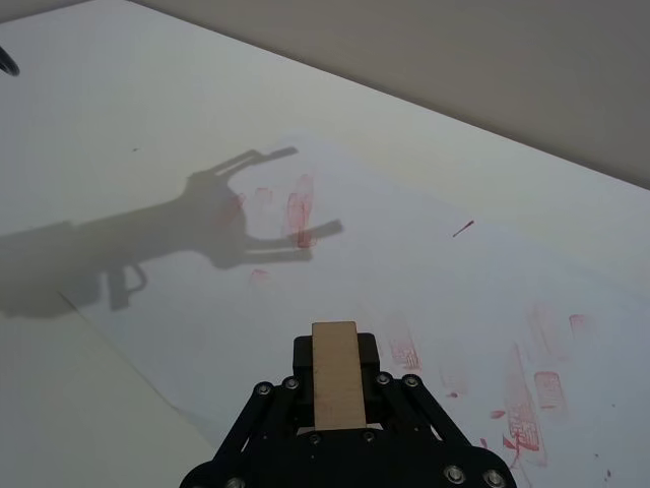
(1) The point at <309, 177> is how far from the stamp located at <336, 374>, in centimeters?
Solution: About 18.6 cm.
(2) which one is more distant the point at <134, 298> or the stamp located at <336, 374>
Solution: The point at <134, 298>.
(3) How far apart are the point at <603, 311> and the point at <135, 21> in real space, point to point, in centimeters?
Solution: About 56.5 cm.
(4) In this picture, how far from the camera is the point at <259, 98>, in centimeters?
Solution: About 37.4 cm.
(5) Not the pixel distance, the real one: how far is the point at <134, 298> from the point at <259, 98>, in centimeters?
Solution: About 22.2 cm.
